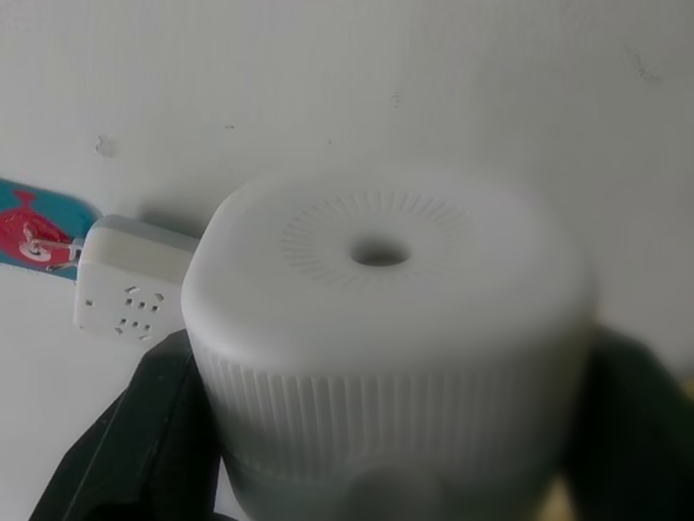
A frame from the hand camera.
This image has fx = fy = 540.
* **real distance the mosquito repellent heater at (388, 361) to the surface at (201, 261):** 0.032 metres
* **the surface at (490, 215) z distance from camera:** 0.081 metres
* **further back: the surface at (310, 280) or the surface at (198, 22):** The surface at (198, 22)
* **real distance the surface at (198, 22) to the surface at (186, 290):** 0.162 metres
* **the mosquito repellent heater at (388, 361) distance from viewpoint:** 0.061 metres
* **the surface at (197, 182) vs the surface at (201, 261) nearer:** The surface at (201, 261)
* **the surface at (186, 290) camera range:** 0.072 metres
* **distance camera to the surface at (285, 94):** 0.222 metres
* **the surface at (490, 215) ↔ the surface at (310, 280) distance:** 0.030 metres
